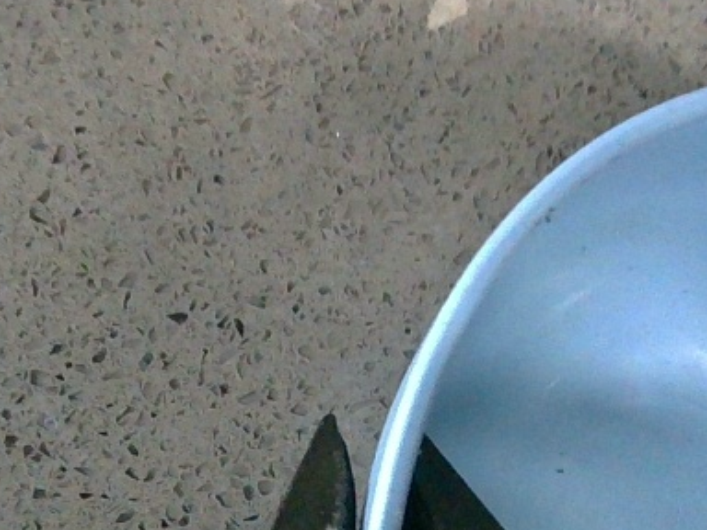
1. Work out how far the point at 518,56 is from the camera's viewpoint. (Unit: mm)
166 mm.
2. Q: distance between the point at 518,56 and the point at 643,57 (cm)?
2.9 cm.
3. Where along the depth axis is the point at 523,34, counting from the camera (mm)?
167 mm.
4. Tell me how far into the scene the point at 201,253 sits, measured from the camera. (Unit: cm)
14.1 cm.
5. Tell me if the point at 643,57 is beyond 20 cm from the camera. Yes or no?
No.
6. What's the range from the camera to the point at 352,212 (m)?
0.149 m.
